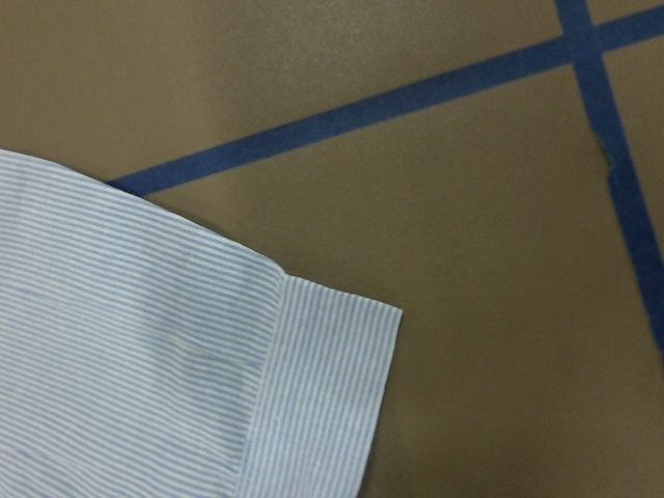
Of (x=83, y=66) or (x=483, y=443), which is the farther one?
(x=83, y=66)

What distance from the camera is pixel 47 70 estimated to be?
196mm

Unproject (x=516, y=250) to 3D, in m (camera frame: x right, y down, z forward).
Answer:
(0.065, 0.001, 0.170)

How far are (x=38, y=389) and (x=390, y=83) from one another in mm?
184

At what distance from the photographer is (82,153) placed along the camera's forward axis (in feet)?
0.638

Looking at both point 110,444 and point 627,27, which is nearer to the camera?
point 627,27

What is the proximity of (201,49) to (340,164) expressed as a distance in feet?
0.233

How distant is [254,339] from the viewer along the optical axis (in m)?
0.181

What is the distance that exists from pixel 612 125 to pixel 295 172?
0.112 metres

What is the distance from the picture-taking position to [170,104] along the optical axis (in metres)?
0.188

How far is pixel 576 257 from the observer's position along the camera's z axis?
16.7 cm

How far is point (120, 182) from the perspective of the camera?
0.192 meters

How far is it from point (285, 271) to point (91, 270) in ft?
0.256

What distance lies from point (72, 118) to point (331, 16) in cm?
11.2

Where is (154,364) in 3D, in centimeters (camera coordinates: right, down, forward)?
(-7.0, 4.6, 18.7)

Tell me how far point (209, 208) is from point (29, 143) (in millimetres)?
83

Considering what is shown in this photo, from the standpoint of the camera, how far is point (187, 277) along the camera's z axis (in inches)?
7.24

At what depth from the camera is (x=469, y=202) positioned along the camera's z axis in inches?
6.78

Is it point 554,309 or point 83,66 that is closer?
point 554,309

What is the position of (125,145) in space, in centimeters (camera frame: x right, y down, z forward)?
(-8.3, -4.1, 19.2)

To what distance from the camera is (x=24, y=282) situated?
0.648 feet
